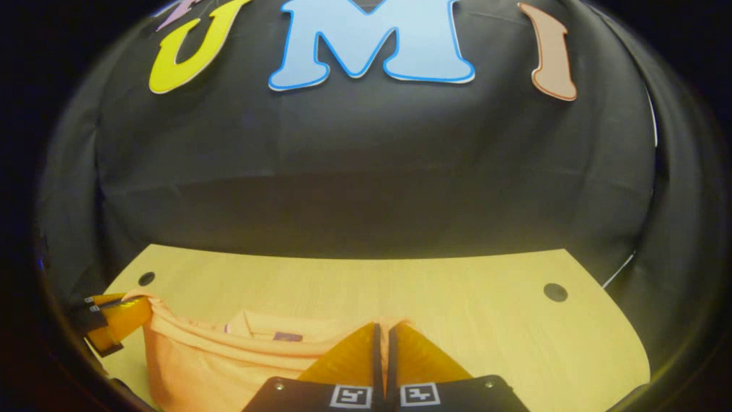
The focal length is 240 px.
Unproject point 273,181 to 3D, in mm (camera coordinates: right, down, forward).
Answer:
(-164, -51, 386)

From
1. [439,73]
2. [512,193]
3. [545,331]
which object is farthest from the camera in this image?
[512,193]

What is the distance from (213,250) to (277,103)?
38.3 centimetres

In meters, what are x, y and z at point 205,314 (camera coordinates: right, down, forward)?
(-0.261, 0.184, 0.260)

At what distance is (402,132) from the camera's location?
1.165ft

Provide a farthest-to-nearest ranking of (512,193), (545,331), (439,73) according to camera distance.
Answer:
(512,193)
(439,73)
(545,331)

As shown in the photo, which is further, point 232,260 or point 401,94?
point 232,260

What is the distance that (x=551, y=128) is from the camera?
1.062 ft

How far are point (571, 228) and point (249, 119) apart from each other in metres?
0.747

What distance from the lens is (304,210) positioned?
0.402m

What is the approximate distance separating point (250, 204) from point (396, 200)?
0.887 feet

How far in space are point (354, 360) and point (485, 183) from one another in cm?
38.9

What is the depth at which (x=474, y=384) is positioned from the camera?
5.4 cm

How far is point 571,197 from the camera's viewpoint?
0.370 meters

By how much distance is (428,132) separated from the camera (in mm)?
352

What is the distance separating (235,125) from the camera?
13.94 inches

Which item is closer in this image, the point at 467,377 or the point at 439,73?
the point at 467,377

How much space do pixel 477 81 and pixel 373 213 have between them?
0.328 m

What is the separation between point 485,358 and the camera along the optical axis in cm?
19.1

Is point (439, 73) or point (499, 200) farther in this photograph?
point (499, 200)

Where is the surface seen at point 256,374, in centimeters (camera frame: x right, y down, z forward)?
(-12.1, 19.4, 15.7)

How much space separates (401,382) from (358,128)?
1.200 feet

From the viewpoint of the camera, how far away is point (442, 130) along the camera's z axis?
13.77 inches
